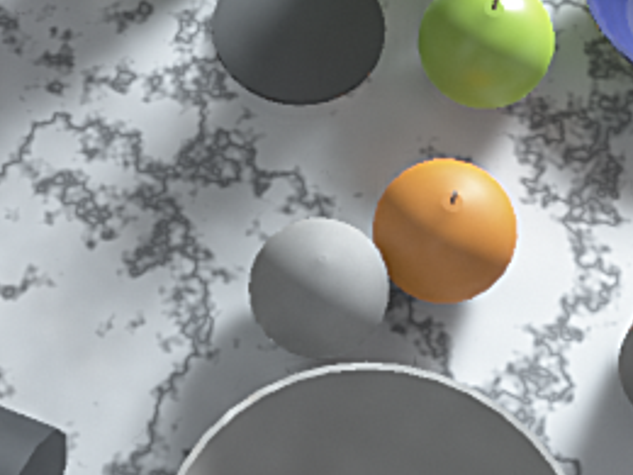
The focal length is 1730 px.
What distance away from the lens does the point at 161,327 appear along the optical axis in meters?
0.849

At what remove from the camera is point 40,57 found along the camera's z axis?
910 mm

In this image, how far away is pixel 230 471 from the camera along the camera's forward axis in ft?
2.556

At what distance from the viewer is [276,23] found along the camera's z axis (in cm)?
92.1
